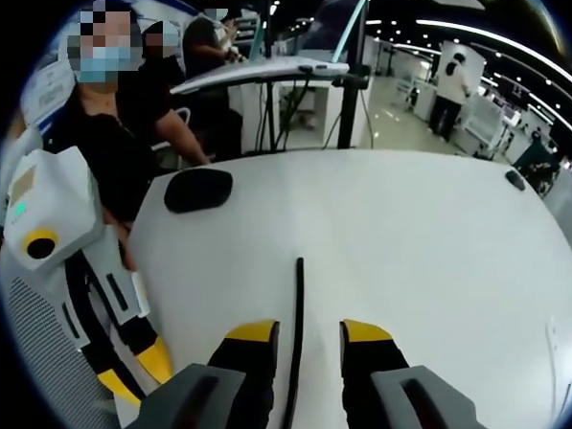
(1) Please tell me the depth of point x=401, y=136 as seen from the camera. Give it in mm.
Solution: Its depth is about 2243 mm.
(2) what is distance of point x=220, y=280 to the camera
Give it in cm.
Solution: 18.0 cm, roughly.
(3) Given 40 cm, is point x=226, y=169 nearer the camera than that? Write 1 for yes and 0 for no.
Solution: 1
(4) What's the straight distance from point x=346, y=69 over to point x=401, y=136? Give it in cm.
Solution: Just about 260.9 cm.
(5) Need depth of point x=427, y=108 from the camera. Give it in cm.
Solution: About 259.5 cm from the camera.
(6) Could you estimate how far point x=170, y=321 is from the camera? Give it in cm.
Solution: That's 14.8 cm.
